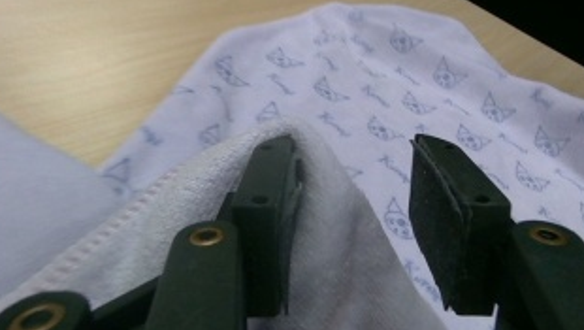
> Range to the cloth at (x=340, y=229)? If it isn't there, say "null".
Around 4.0 in.
> Measure the straight-line distance from the spot at (x=170, y=204) to the spot at (x=415, y=82).
Around 11.3 in.
